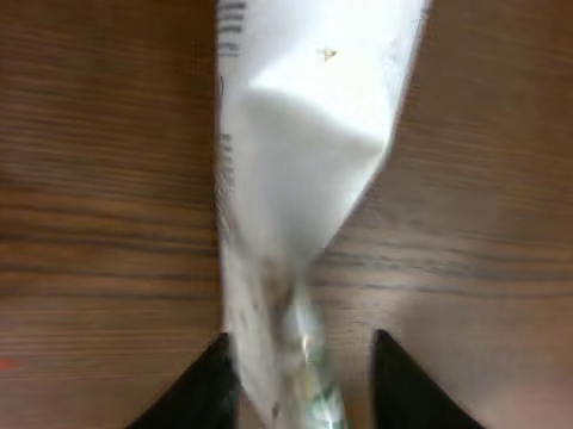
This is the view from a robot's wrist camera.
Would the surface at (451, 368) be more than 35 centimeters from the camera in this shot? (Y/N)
N
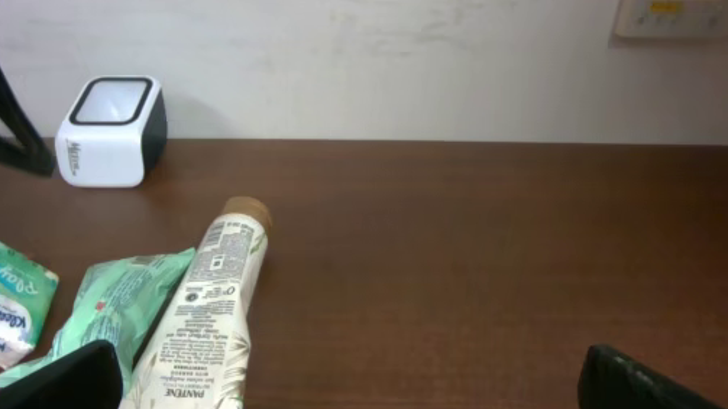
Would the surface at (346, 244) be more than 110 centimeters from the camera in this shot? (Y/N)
N
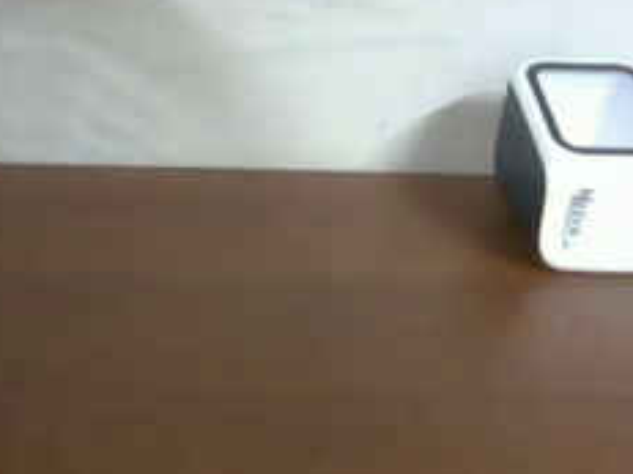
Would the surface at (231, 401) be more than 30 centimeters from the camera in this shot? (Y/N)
Y
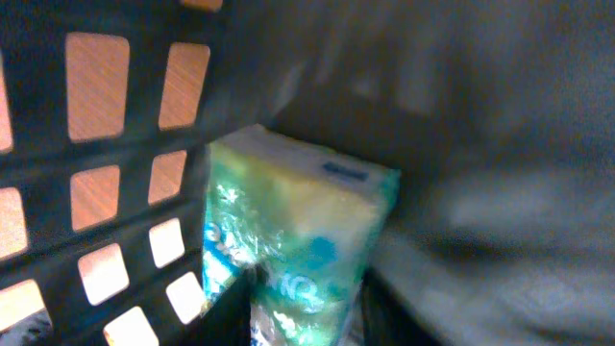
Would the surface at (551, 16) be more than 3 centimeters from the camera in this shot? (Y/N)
Y
